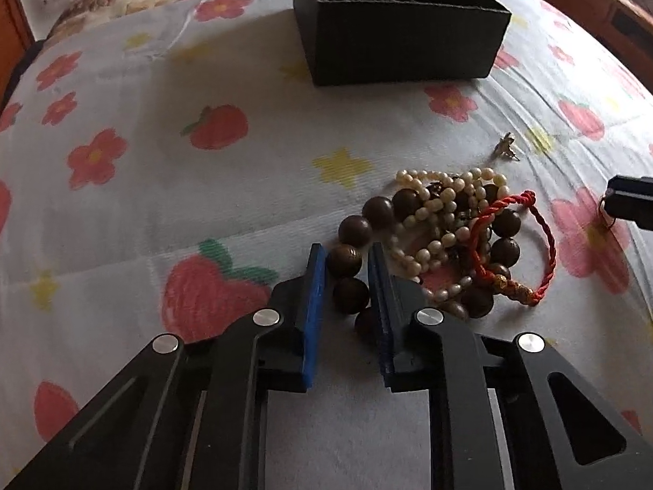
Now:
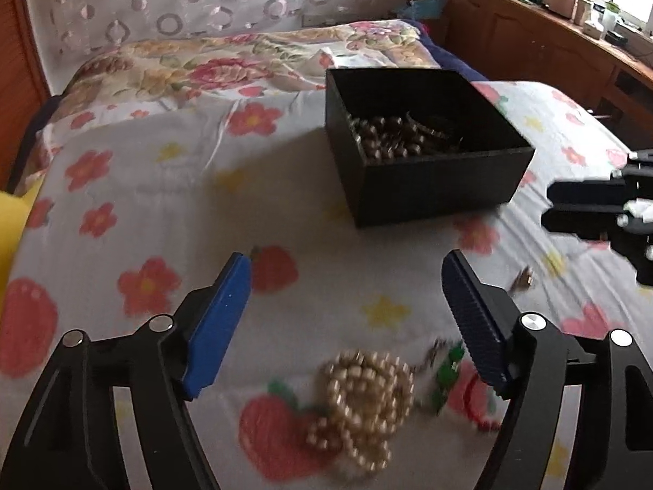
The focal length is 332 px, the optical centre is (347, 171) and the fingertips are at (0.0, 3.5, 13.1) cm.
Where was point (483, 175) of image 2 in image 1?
[454, 33]
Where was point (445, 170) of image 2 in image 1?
[410, 19]
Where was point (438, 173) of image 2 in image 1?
[402, 21]
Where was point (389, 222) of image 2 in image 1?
[352, 81]
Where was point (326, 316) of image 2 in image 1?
[273, 168]
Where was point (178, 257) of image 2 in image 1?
[128, 126]
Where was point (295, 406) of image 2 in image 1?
[227, 269]
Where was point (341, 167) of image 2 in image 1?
[303, 32]
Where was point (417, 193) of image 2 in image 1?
[380, 44]
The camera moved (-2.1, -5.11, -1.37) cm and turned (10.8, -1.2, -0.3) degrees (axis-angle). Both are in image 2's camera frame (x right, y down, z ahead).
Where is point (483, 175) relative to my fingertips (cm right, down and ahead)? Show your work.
Same point in image 1: (454, 33)
Lens distortion: too large to triangulate
Estimated depth ≈ 20.7 cm
Right of the camera ≈ 9.0 cm
Down from the camera ≈ 0.2 cm
Offset = (right, down, depth) − fingertips = (9.0, 0.2, 20.7) − (0.0, 3.5, 13.1) = (9.0, -3.3, 7.6) cm
Between the fingers? no
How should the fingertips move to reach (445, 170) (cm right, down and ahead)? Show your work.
Same point in image 1: (410, 19)
Lens distortion: too large to triangulate
Estimated depth ≈ 19.6 cm
Right of the camera ≈ 6.0 cm
Down from the camera ≈ -0.1 cm
Offset = (right, down, depth) − fingertips = (6.0, -0.1, 19.6) − (0.0, 3.5, 13.1) = (6.0, -3.6, 6.5) cm
Between the fingers? no
